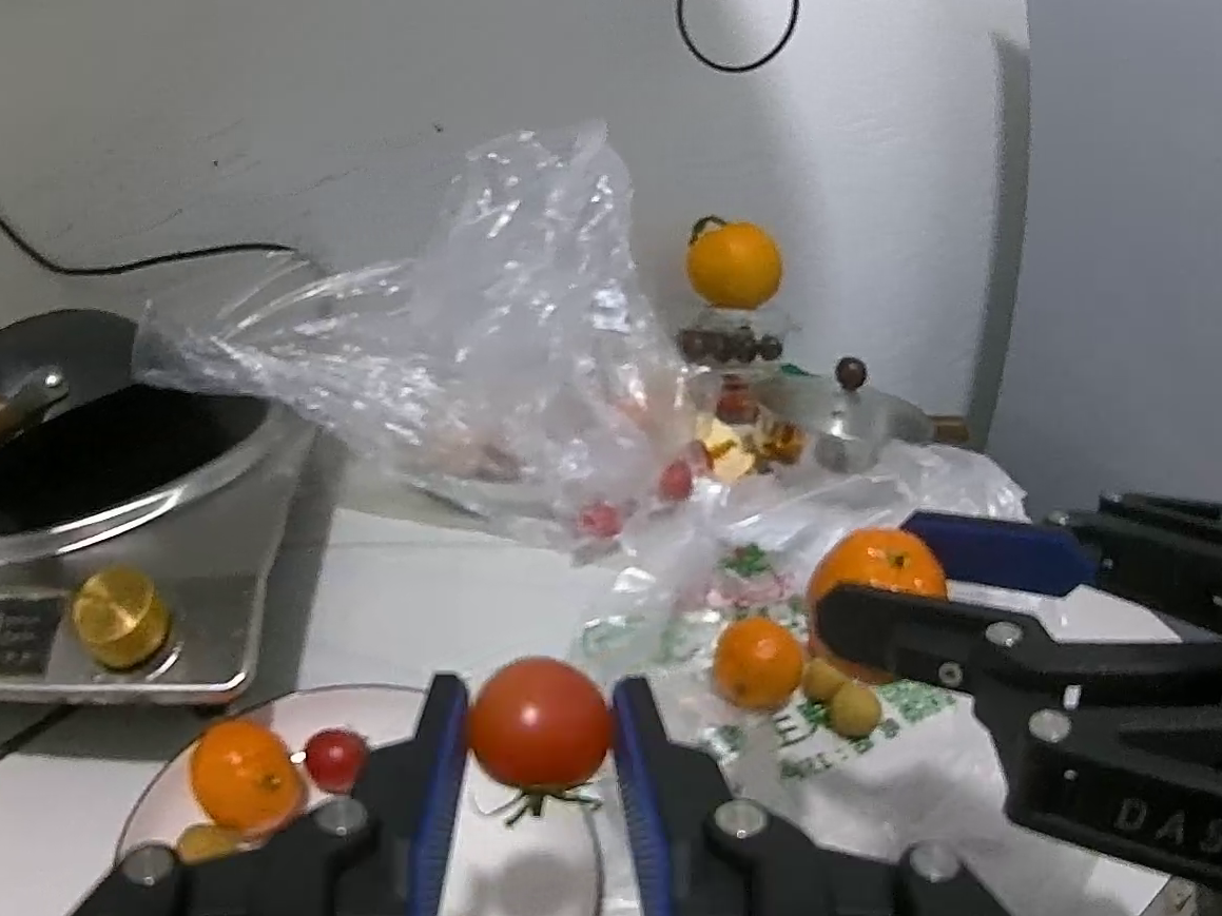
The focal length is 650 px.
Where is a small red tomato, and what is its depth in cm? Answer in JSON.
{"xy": [541, 727], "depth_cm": 11.1}
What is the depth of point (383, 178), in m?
0.562
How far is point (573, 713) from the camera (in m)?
0.113
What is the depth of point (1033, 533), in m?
0.129
